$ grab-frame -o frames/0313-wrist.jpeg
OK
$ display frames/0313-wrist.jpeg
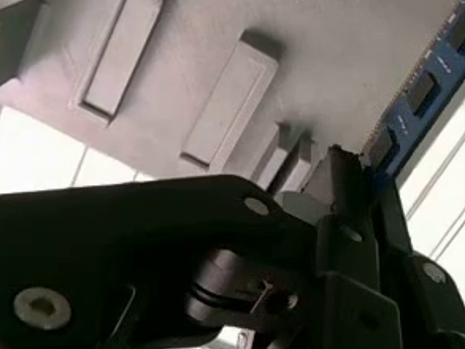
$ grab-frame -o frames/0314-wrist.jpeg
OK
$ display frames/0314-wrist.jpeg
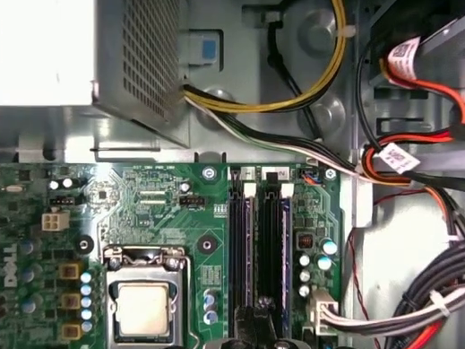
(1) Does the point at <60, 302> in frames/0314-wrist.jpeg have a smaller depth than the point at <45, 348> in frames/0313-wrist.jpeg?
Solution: No.
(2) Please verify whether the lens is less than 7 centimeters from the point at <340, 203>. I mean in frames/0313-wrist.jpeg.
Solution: No.
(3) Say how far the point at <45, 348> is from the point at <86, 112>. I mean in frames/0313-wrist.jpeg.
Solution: 19.6 centimeters.
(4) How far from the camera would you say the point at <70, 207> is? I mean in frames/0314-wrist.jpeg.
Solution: 21.5 centimeters.
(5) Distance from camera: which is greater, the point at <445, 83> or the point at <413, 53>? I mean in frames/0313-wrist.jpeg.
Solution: The point at <413, 53>.
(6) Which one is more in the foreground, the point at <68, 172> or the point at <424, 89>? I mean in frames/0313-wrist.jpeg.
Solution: The point at <424, 89>.
